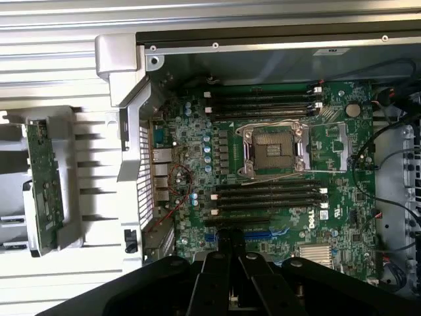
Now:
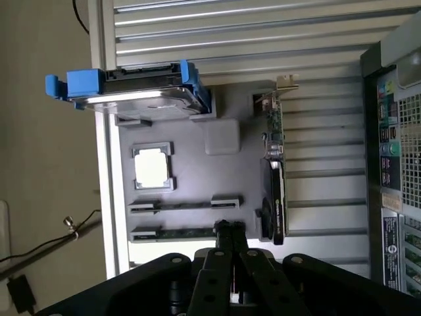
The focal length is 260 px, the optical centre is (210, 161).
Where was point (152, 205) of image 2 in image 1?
out of view
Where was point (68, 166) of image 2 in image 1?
out of view
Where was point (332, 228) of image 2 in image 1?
hidden
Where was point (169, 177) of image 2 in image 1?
out of view
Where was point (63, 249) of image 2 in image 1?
out of view
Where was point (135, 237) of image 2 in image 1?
out of view
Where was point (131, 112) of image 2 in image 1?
out of view
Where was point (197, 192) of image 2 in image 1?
out of view
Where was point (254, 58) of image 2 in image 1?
[46, 86]
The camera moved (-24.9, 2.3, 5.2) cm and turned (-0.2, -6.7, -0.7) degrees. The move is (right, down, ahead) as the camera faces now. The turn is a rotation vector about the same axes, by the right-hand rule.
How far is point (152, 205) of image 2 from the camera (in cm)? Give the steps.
Match in image 1: out of view, so can't triangulate
Estimated depth ≈ 33.3 cm
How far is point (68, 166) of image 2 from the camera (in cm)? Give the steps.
Match in image 1: out of view, so can't triangulate
Estimated depth ≈ 127.8 cm
